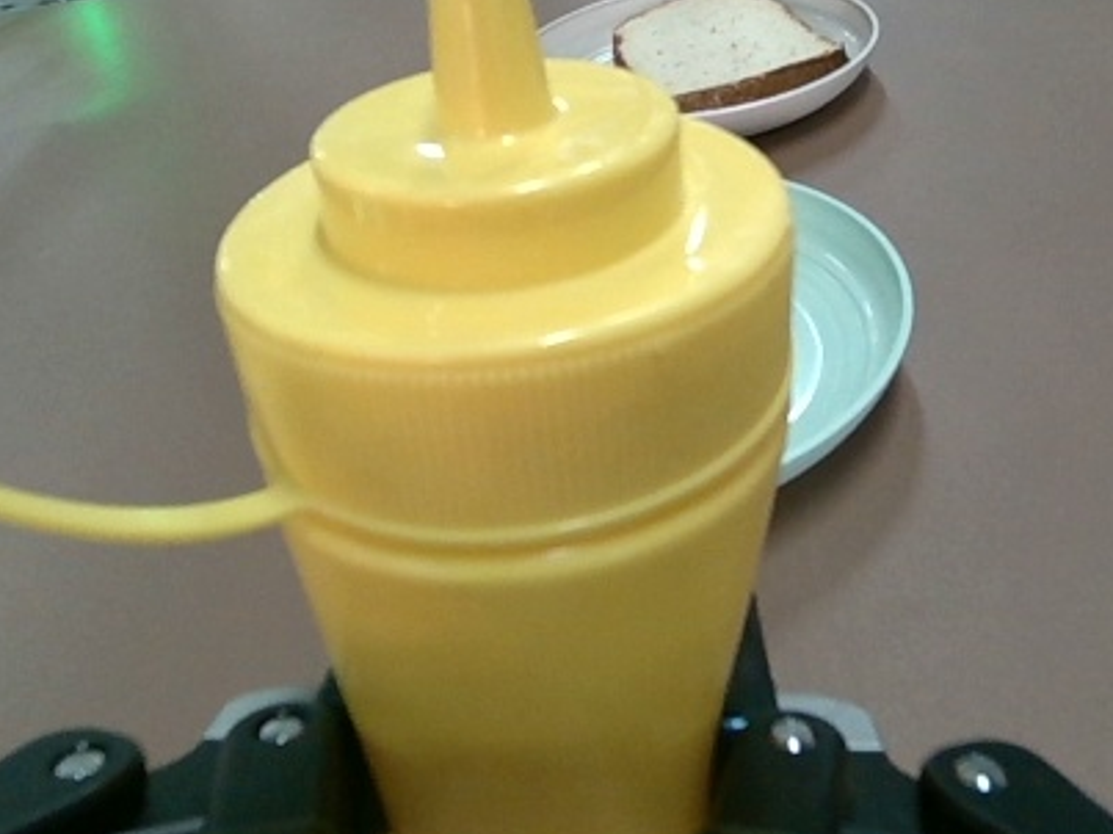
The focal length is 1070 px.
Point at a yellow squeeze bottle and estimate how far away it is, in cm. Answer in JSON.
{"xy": [509, 299], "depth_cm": 9.3}
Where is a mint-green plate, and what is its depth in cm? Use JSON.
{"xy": [852, 285], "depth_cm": 37.7}
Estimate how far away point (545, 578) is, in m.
0.099
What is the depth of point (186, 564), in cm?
32.6
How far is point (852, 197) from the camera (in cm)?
46.0
